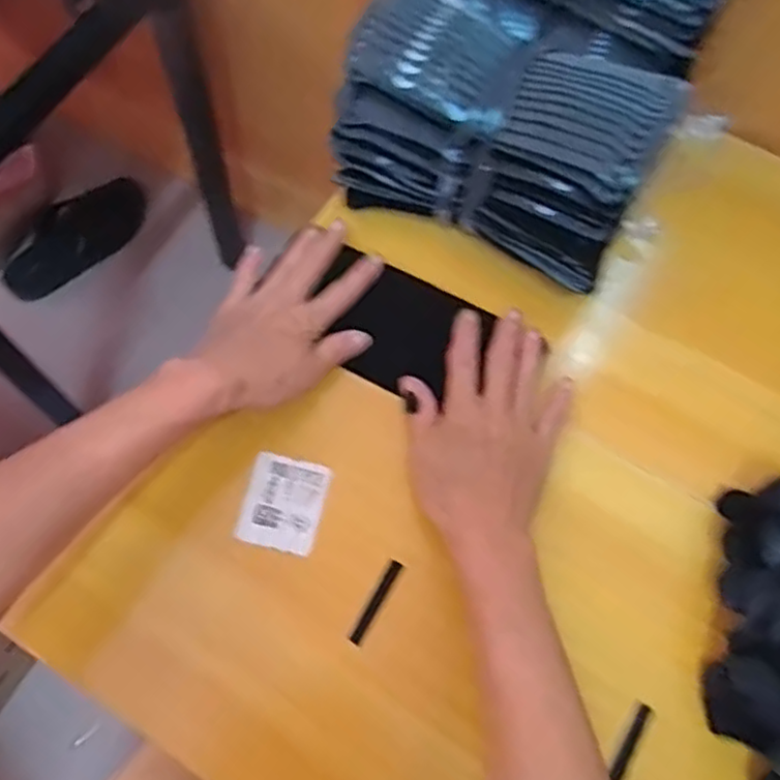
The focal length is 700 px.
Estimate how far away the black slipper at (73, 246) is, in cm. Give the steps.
Opposite edges: (1, 279), (143, 189)
Physical size across the line of sight ≈ 26.4 cm
Size in the image = sqrt((143 - 1)^2 + (279 - 189)^2) = 168 px
Distance from the camera = focal length * physical size / size in the image = 700 * 26.4 / 168 = 110.0 cm
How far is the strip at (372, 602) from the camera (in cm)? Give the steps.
Opposite edges: (398, 561), (352, 643)
Physical size across the line of sight ≈ 5.7 cm
Size in the image = sqrt((398 - 352)^2 + (643 - 561)^2) = 94 px
Distance from the camera = focal length * physical size / size in the image = 700 * 5.7 / 94 = 42.4 cm
